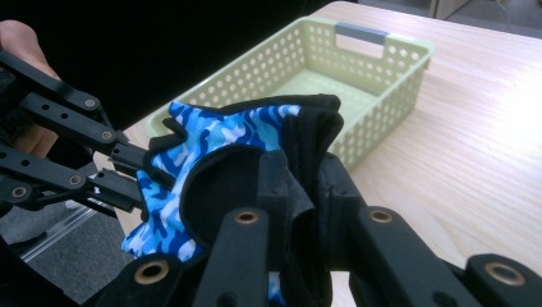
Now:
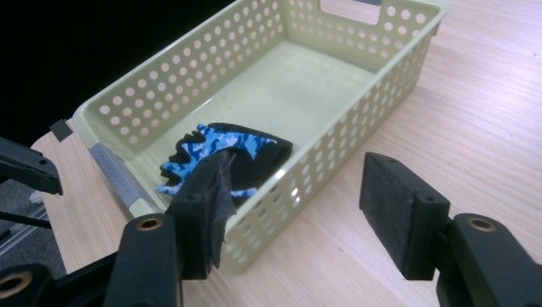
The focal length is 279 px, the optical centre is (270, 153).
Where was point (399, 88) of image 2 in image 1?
[398, 110]
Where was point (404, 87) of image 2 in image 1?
[403, 109]
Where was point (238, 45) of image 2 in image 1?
[268, 73]
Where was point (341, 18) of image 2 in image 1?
[353, 53]
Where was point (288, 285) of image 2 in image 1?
hidden
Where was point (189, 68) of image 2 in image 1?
[229, 91]
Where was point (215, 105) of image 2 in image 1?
hidden
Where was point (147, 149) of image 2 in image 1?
hidden
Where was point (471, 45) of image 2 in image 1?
[461, 76]
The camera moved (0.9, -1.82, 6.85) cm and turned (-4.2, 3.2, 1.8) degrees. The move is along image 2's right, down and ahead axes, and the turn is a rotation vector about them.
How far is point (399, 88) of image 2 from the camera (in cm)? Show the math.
Same point in image 1: (398, 110)
Lens distortion: small
With the camera's turn undone = (398, 110) rotated by (4.2, -3.2, -1.8) degrees = (380, 86)
Shift in x = 380 - 399 = -19 px
Pixels from centre = 380 - 270 = 110 px
Depth = (focal length * move right - pixels from centre * move ahead) / shift = (279 * 0.9 - 110 * 6.85) / (-19) = (251.1 - 753.5) / (-19) = -502.4 / (-19) = 26.4 cm
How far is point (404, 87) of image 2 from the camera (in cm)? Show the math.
Same point in image 1: (403, 109)
Lens distortion: small
With the camera's turn undone = (403, 109) rotated by (4.2, -3.2, -1.8) degrees = (384, 85)
Shift in x = 384 - 404 = -20 px
Pixels from centre = 384 - 270 = 114 px
Depth = (focal length * move right - pixels from centre * move ahead) / shift = (279 * 0.9 - 114 * 6.85) / (-20) = (251.1 - 780.9) / (-20) = -529.8 / (-20) = 26.5 cm
